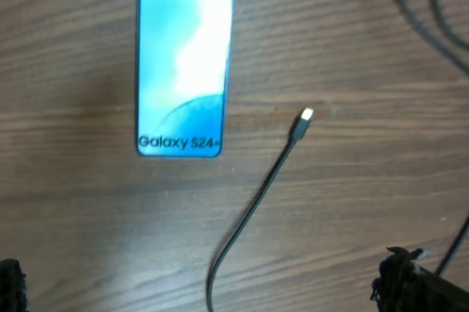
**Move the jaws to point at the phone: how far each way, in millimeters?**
left: 7 and up: 17

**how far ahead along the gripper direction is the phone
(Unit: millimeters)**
221

